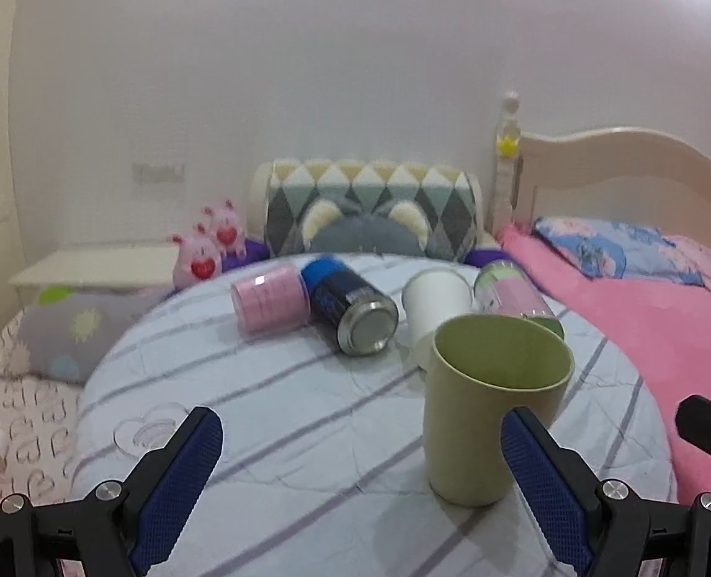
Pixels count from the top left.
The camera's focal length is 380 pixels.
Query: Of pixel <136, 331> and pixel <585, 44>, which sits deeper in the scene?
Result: pixel <585, 44>
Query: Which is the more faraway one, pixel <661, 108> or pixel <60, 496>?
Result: pixel <661, 108>
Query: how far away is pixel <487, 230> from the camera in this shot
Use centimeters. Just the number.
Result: 136.4
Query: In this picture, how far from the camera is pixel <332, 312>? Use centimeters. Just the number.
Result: 34.6
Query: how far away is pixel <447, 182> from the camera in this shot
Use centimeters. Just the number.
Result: 119.7
